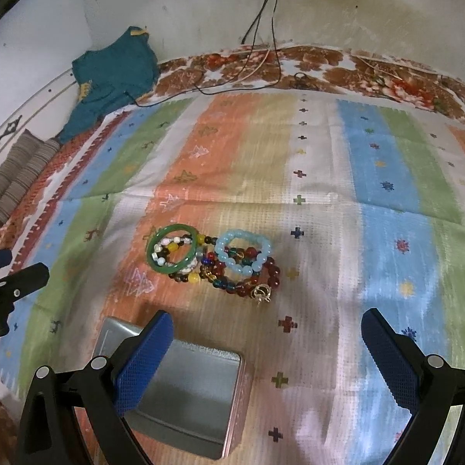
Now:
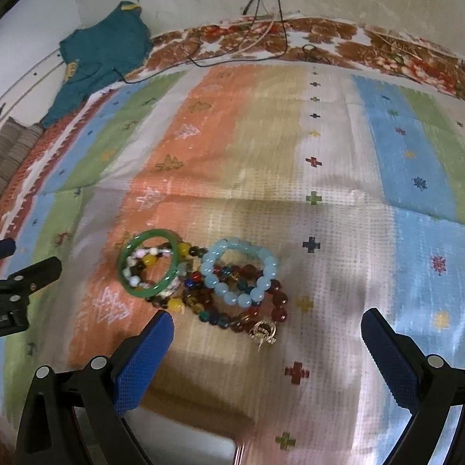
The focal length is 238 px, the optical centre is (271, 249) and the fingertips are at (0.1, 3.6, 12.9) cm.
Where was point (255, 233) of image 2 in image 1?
[255, 225]
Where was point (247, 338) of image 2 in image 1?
[249, 300]
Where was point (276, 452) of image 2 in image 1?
[272, 391]
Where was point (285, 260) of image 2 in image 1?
[278, 243]
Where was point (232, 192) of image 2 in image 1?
[236, 198]
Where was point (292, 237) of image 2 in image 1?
[283, 228]
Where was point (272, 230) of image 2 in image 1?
[268, 223]
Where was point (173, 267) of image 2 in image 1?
[192, 251]
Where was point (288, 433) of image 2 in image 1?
[281, 373]
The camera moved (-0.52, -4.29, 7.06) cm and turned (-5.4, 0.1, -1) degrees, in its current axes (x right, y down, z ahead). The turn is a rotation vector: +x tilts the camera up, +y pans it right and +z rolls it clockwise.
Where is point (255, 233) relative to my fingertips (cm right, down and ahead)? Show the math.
Match in image 1: (255, 225)
Lens distortion: small
With the camera's turn undone = (255, 225) rotated by (5.4, -0.1, 1) degrees = (255, 202)
Shift in y = 202 - 233 = -31 px
Pixels from centre = 202 - 249 = -47 px
Depth = (focal length · move down - pixels from centre · move ahead) / shift = (238 · (-4.29) - (-47) · 7.06) / (-31) = (-1021.02 - (-331.82)) / (-31) = -689.2 / (-31) = 22.2 cm
Right of the camera = (x - centre x) · depth / focal length = (255 - 271) · 22.2 / 238 = -1.5 cm
Down from the camera = (y - centre y) · depth / focal length = (233 - 249) · 22.2 / 238 = -1.5 cm
Offset = (right, down, depth) - fingertips = (-1.5, -1.5, 22.2) - (0.1, 3.6, 12.9) = (-1.6, -5.1, 9.3) cm
Would closing now pinch that exact spot? no
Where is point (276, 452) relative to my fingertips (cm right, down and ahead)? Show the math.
Match in image 1: (272, 391)
Lens distortion: too large to triangulate
Depth by eye ≈ 13.2 cm
Right of the camera ≈ 0.4 cm
Down from the camera ≈ 15.7 cm
Offset = (right, down, depth) - fingertips = (0.4, 15.7, 13.2) - (0.1, 3.6, 12.9) = (0.3, 12.1, 0.3) cm
Would closing now pinch that exact spot? no
